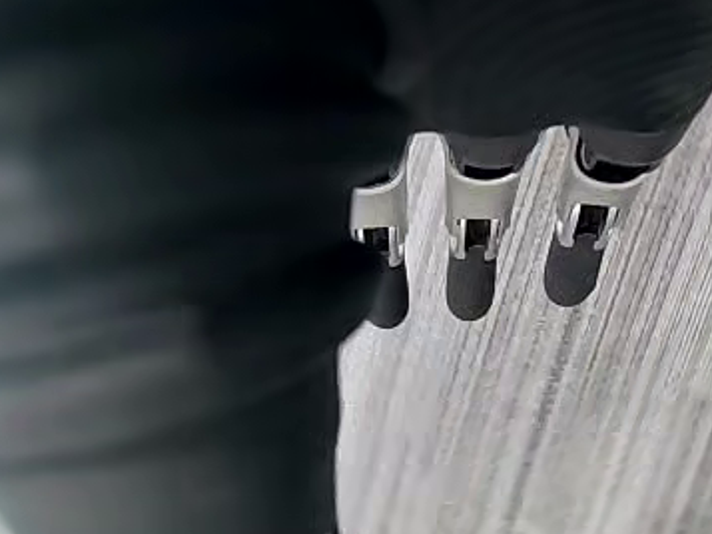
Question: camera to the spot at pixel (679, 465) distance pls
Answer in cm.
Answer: 49.7

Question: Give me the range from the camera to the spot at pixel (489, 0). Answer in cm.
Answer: 7.0

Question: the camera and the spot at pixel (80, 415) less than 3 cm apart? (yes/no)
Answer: no

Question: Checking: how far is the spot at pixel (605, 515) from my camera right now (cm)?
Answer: 52.3

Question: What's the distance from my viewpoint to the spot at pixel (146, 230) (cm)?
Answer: 5.2

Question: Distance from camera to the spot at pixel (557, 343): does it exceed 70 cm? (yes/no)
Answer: no

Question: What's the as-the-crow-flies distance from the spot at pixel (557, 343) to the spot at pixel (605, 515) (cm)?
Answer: 17.0

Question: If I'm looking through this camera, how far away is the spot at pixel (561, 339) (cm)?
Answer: 56.4

